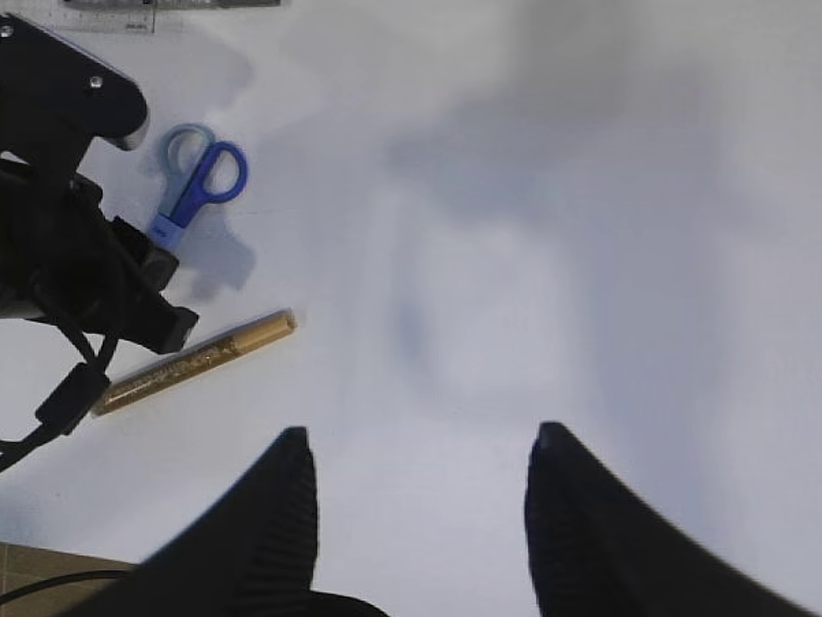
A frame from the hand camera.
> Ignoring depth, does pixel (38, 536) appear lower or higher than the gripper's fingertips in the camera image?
In the camera image, pixel (38, 536) appears lower than the gripper's fingertips.
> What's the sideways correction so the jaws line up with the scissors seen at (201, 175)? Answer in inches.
Maybe 4.6 inches left.
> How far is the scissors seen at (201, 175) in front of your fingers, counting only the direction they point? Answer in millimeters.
Approximately 283 millimeters.
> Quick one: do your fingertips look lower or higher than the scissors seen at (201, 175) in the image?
In the image, the fingertips appear lower than the scissors seen at (201, 175).
